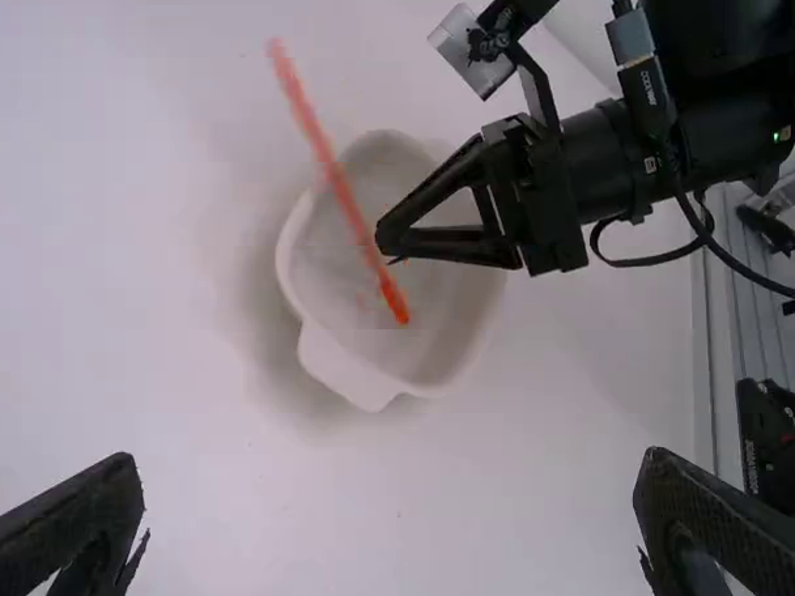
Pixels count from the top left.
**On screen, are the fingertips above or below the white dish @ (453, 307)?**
below

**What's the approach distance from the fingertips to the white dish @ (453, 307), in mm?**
about 263 millimeters

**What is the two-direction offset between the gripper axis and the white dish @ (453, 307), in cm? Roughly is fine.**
right 5 centimeters, down 10 centimeters

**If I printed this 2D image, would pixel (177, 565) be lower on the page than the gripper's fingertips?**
yes

